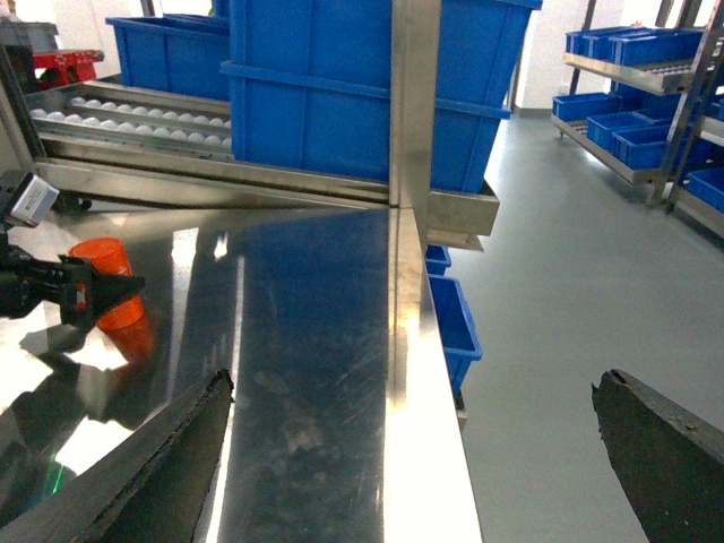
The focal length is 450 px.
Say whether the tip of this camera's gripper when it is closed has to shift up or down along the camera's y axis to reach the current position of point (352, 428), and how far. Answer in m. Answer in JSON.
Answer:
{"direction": "down", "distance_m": 0.091}

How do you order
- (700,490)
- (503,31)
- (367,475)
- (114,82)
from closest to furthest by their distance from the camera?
(700,490)
(367,475)
(503,31)
(114,82)

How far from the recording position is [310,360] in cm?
41.6

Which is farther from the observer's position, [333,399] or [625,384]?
[333,399]

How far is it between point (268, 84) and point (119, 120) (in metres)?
0.498

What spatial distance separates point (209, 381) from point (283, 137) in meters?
0.751

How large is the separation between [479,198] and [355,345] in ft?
1.519

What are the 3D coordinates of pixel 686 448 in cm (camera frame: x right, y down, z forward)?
(5.4, 2.9, 7.6)

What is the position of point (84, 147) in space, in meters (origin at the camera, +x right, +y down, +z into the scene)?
(-0.475, -0.222, 0.748)

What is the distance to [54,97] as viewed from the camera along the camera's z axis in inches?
39.77

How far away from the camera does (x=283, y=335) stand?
449 mm

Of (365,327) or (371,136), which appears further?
(371,136)

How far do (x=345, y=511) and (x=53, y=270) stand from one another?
1.023 ft

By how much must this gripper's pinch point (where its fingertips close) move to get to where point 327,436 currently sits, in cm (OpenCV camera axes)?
(-4.1, 9.5, 23.8)

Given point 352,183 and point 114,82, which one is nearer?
point 352,183

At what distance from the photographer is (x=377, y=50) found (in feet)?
2.290

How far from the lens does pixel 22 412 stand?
0.358m

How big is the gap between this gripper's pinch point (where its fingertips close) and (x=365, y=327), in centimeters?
36.1

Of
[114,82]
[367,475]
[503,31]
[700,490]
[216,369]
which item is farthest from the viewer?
[114,82]

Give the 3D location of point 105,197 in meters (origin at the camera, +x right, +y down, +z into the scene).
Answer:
(-0.441, -0.139, 0.751)

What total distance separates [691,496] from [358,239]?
1.913ft

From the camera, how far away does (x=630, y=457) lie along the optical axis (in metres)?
0.089

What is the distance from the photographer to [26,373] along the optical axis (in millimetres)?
395

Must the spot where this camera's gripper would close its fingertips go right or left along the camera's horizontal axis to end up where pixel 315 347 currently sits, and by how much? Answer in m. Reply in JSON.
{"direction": "left", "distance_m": 0.061}

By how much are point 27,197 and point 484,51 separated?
0.630 m

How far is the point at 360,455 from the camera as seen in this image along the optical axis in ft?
1.066

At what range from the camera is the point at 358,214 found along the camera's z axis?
0.719 metres
